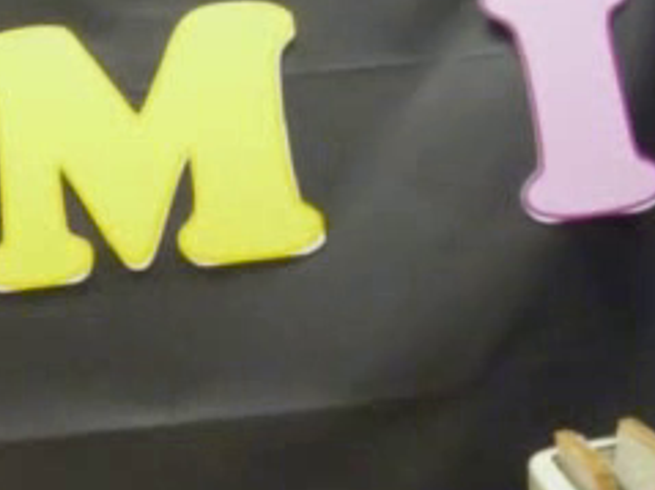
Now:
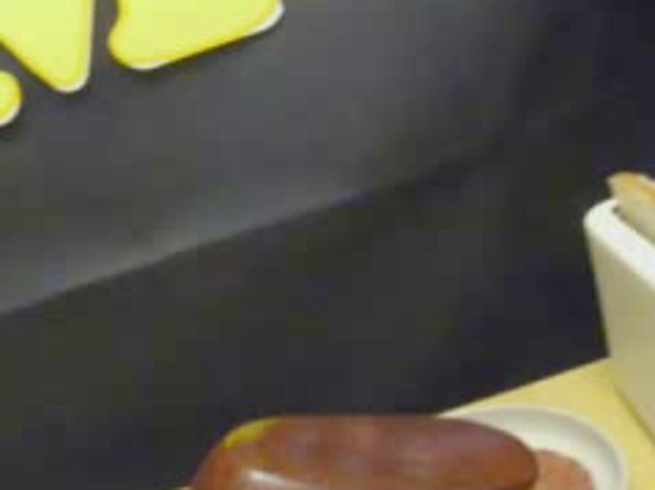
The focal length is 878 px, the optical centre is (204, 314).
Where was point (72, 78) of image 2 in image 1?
[140, 258]
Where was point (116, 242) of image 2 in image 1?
[141, 400]
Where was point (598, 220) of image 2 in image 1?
[539, 463]
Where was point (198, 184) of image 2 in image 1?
[221, 367]
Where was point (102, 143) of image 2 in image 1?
[153, 315]
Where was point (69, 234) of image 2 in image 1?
[104, 385]
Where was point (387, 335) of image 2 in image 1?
out of view
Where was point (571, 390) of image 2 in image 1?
out of view
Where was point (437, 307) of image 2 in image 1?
out of view
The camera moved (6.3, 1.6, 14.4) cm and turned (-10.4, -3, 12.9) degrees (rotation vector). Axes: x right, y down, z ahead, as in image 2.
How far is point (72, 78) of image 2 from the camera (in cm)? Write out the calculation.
Same point in image 1: (140, 258)
Lens distortion: too large to triangulate
Depth ~ 72.3 cm
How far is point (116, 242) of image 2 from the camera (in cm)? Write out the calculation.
Same point in image 1: (141, 400)
Lens distortion: too large to triangulate
Depth ~ 75.3 cm
